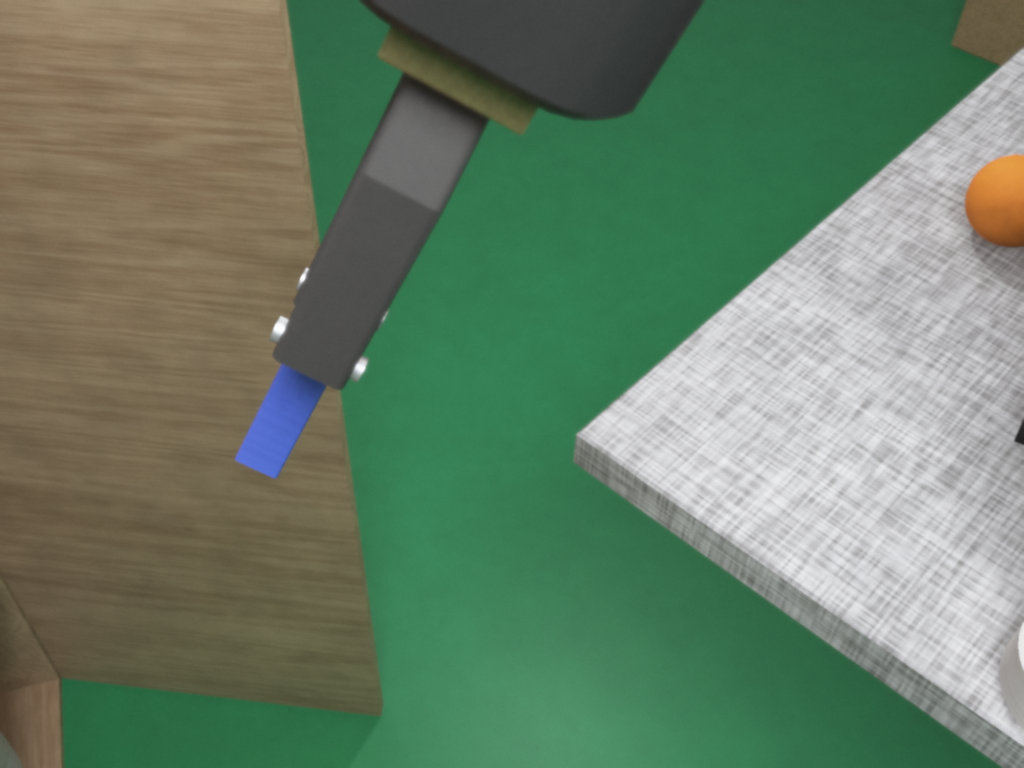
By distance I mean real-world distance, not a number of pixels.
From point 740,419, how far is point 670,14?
543mm

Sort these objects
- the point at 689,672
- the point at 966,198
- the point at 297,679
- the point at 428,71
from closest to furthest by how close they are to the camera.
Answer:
the point at 428,71
the point at 966,198
the point at 297,679
the point at 689,672

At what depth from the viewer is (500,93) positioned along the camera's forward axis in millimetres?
151

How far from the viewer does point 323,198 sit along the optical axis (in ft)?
6.19

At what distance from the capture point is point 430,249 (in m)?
1.81

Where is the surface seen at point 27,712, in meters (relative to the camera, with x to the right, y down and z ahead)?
(-0.540, 0.366, 1.249)

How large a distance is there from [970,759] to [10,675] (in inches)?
42.21

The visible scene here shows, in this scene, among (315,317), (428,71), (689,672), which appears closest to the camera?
(428,71)

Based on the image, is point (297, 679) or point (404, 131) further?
point (297, 679)

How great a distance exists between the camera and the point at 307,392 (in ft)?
0.69

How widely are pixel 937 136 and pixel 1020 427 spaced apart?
301mm

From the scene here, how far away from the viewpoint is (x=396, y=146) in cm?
15.8

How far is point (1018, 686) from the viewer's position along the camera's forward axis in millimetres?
531

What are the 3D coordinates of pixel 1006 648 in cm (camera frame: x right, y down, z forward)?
(24.6, 13.2, 55.7)

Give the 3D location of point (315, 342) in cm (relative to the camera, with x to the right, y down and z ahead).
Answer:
(-3.2, -0.7, 18.2)

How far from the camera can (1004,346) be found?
28.08 inches

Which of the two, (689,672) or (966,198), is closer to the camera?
(966,198)

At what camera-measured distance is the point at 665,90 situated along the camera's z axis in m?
2.13

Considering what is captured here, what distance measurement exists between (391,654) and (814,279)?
0.77 m

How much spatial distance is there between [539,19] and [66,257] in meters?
0.72

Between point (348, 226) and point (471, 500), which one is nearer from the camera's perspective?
point (348, 226)

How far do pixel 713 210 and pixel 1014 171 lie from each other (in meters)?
1.16

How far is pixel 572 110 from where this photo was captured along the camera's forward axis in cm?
14.7
